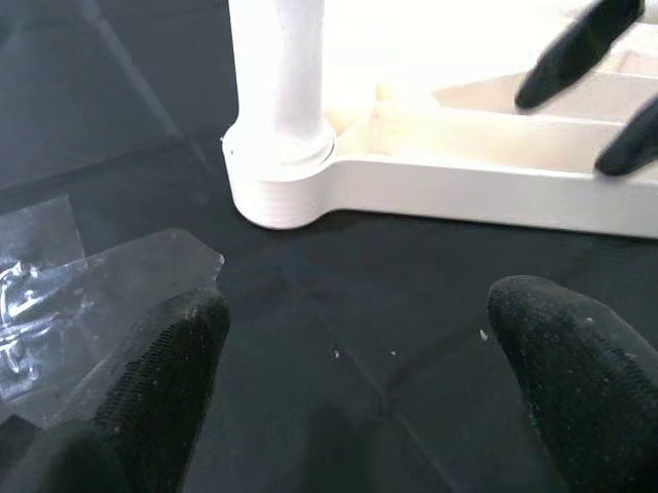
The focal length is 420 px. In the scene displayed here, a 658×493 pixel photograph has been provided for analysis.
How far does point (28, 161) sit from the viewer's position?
26.1 cm

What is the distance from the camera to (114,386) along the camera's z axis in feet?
0.205

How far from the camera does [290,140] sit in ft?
0.688

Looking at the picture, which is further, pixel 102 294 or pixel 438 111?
pixel 438 111

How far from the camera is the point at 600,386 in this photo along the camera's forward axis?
0.213ft

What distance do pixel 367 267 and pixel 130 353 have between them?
16.2cm

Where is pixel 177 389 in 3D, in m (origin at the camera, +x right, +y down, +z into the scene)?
(-0.028, 0.026, 0.073)

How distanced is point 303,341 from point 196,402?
113 mm

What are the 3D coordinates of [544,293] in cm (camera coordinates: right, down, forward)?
(4.2, 1.0, 8.5)

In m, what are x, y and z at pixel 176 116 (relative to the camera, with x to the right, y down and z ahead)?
(-0.116, -0.093, 0.300)

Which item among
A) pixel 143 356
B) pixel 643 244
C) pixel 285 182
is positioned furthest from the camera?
pixel 643 244

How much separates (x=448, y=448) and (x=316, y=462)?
53mm

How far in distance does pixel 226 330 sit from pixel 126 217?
6.66 inches

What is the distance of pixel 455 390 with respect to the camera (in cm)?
18.0

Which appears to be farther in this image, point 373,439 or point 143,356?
point 373,439

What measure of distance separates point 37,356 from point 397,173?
0.190 metres

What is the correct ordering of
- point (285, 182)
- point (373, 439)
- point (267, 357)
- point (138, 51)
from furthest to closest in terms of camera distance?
point (138, 51) > point (285, 182) > point (267, 357) > point (373, 439)

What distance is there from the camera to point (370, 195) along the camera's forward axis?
0.237 meters

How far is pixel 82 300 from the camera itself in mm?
201

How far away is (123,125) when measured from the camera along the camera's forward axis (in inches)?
11.43

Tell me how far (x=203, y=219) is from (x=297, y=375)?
109 mm

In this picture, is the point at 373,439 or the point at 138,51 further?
the point at 138,51

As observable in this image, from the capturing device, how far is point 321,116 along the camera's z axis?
0.212 meters
